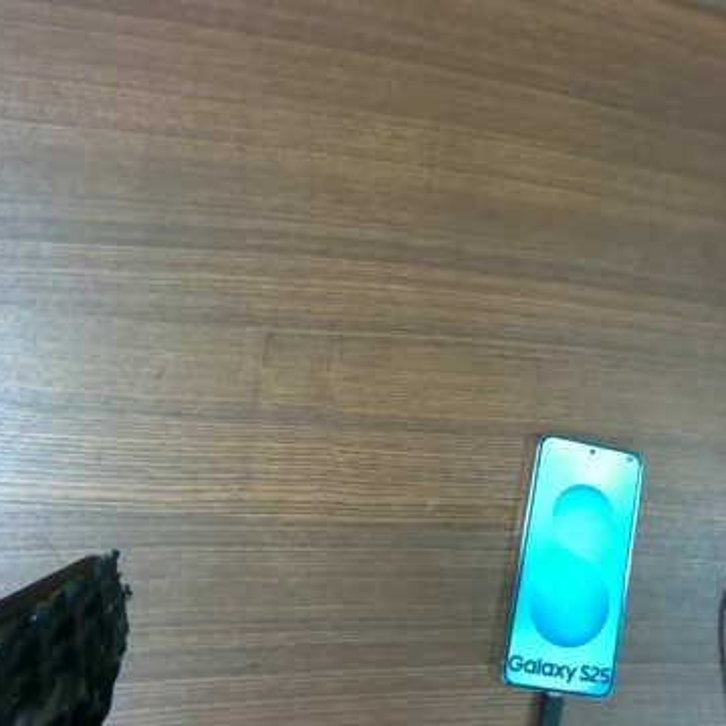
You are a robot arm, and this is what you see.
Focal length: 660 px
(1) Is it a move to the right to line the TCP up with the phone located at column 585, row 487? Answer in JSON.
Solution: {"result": true}
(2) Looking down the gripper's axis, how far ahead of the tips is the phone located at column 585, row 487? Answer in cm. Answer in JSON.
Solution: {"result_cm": 26}
